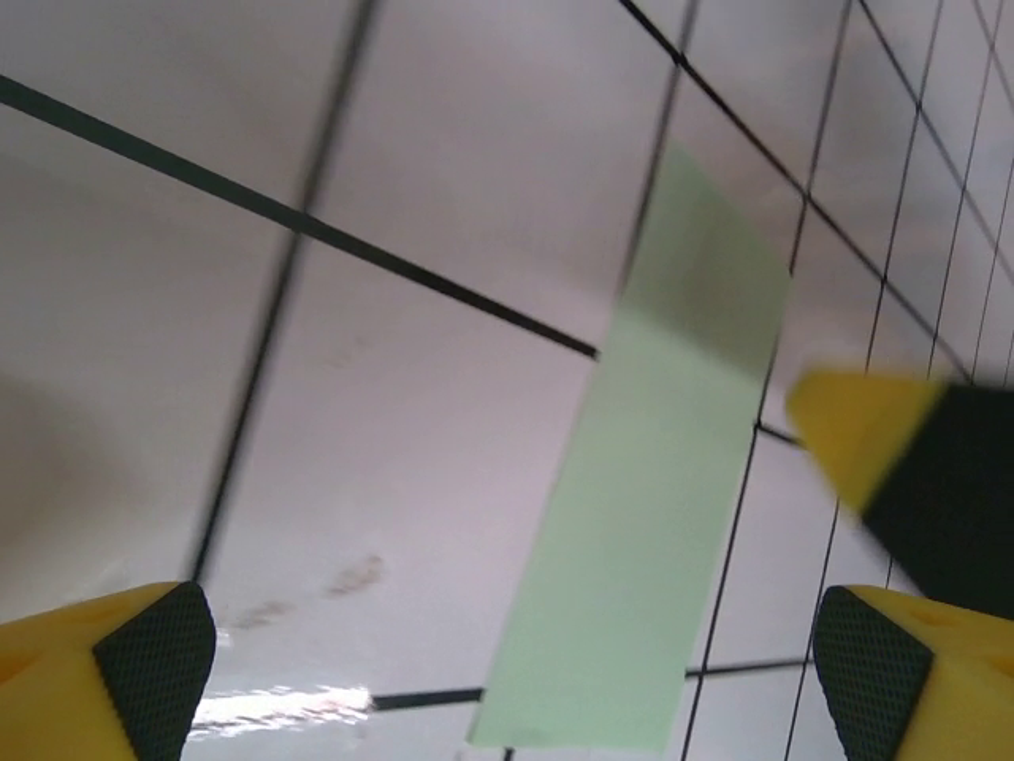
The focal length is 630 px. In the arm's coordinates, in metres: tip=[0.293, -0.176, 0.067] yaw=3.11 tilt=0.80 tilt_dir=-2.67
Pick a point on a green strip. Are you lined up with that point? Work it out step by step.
Green strip: pixel (596, 646)
Going straight down, the gripper lands at: (332, 520)
Error right in the picture ≈ 0.089 m
Error up in the picture ≈ -0.060 m
Picture right, in the arm's axes = (cos(yaw), sin(yaw)) = (cos(3.11), sin(3.11)) = (-1.000, 0.032)
Picture up, in the arm's axes = (-sin(yaw), cos(yaw)) = (-0.032, -1.000)
Move = error right × picture right + error up × picture up = 0.089 × (-1.000, 0.032) + (-0.060) × (-0.032, -1.000) = (-0.087, 0.063) m
Target = tip + move = (0.293, -0.176) + (-0.087, 0.063) = (0.206, -0.113) m
Length of the move = √((-0.087)² + 0.063²) = 0.107 m
Lined up (within 0.02 m)? 0.107 ≥ 0.02, so no
